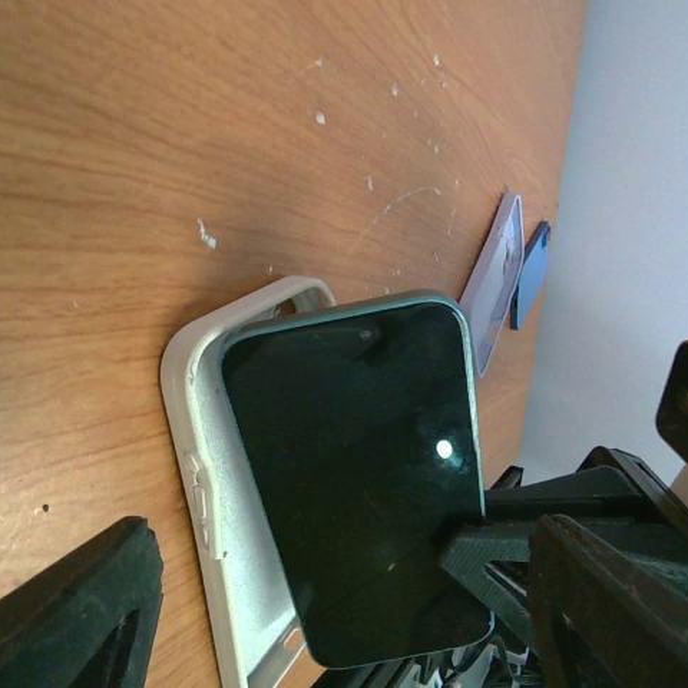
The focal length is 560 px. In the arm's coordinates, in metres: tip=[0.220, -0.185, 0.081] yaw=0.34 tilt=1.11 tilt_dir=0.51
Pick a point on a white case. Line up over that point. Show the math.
White case: pixel (250, 605)
Where the gripper would land: (57, 458)
Error right in the image ≈ 0.065 m
Error up in the image ≈ -0.091 m
Image right, in the arm's axes = (cos(yaw), sin(yaw)) = (cos(0.34), sin(0.34)) = (0.943, 0.333)
Image up, in the arm's axes = (-sin(yaw), cos(yaw)) = (-0.333, 0.943)
Move = error right × image right + error up × image up = 0.065 × (0.943, 0.333) + (-0.091) × (-0.333, 0.943) = (0.092, -0.064) m
New position = tip + move = (0.220, -0.185) + (0.092, -0.064) = (0.312, -0.249) m
Distance to move = √(0.092² + (-0.064)²) = 0.112 m
Lined up before moving (within 0.02 m)? 0.112 ≥ 0.02, so no
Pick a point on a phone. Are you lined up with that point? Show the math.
Phone: pixel (351, 397)
Where the gripper would land: (57, 458)
Error right in the image ≈ 0.063 m
Error up in the image ≈ 0.000 m
Image right, in the arm's axes = (cos(yaw), sin(yaw)) = (cos(0.34), sin(0.34)) = (0.943, 0.333)
Image up, in the arm's axes = (-sin(yaw), cos(yaw)) = (-0.333, 0.943)
Move = error right × image right + error up × image up = 0.063 × (0.943, 0.333) + 0.000 × (-0.333, 0.943) = (0.059, 0.021) m
New position = tip + move = (0.220, -0.185) + (0.059, 0.021) = (0.279, -0.164) m
Distance to move = √(0.059² + 0.021²) = 0.063 m
Lined up (within 0.02 m)? 0.063 ≥ 0.02, so no
